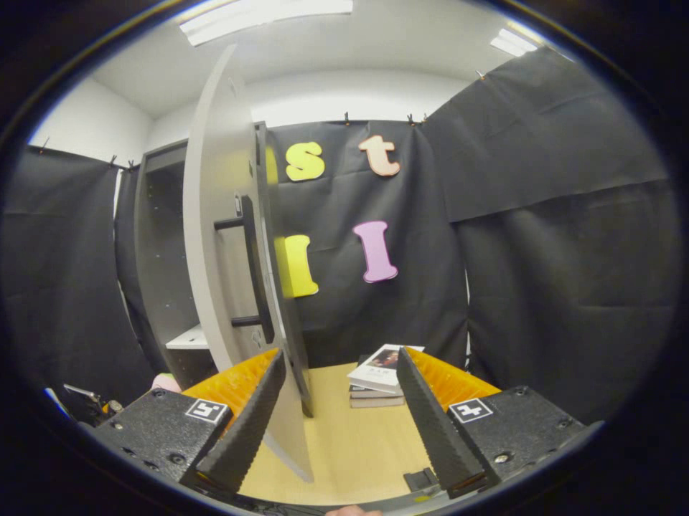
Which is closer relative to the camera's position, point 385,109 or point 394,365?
point 394,365

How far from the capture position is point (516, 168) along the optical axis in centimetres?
55.8

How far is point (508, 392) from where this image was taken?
64 millimetres

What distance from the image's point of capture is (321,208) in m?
0.990

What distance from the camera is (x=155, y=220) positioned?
0.447 meters

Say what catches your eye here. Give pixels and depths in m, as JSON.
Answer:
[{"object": "open cabinet door", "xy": [215, 236], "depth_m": 0.160}]

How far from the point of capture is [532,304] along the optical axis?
1.920 feet

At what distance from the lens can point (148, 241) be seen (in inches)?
16.39

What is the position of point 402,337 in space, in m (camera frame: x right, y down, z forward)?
(0.266, 0.403, 0.955)

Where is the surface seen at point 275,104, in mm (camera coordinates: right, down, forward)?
(-411, -1060, 1056)

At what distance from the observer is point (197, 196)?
12.8 cm

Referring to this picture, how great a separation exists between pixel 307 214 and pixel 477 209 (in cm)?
71.1

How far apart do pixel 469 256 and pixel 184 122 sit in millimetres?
2064

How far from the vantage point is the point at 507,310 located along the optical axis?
702 mm

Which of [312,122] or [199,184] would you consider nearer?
[199,184]

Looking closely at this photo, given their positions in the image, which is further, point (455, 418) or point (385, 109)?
point (385, 109)

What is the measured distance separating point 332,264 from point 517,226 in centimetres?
73.9

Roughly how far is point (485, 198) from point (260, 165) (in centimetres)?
76.9
